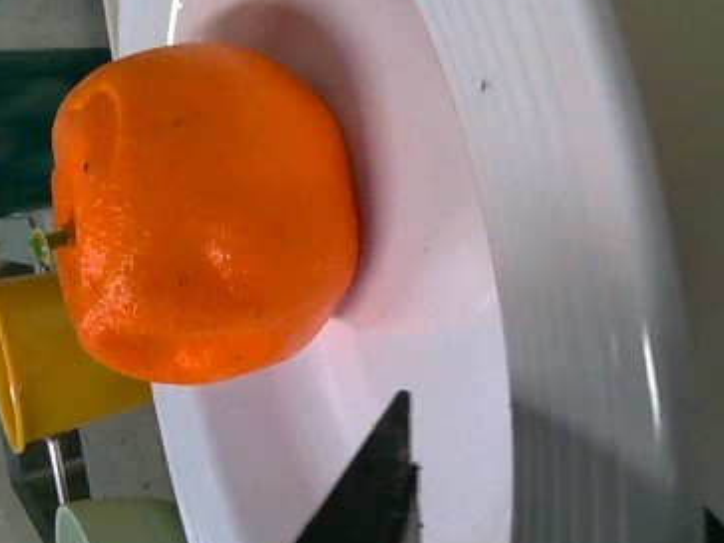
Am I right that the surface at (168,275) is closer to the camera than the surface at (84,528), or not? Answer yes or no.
yes

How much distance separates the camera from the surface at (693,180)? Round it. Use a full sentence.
In this image, the depth of the surface at (693,180) is roughly 0.11 metres.

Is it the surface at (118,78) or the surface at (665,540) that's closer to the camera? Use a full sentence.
Between the surface at (665,540) and the surface at (118,78), the nearer to the camera turns out to be the surface at (665,540).

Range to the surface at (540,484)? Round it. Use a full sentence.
In camera coordinates, the surface at (540,484) has a depth of 0.08 metres.

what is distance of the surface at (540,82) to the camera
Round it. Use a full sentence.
From where the picture was taken, the surface at (540,82) is about 0.07 metres away.

